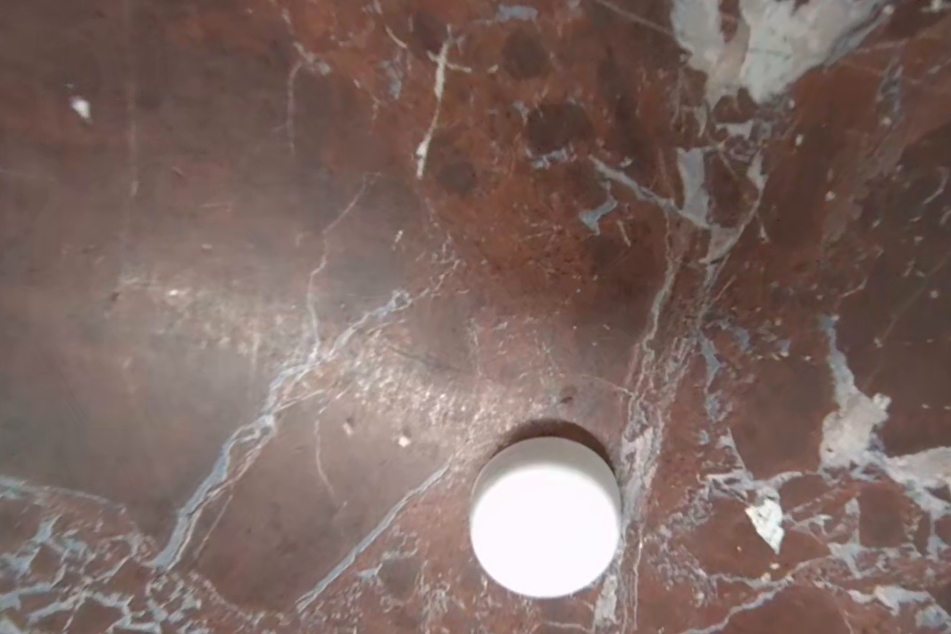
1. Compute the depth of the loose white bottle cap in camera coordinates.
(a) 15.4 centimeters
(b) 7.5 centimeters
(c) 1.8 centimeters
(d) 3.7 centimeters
(a) 15.4 centimeters
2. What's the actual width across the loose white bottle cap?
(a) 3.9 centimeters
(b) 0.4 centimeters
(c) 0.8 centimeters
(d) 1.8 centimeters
(a) 3.9 centimeters
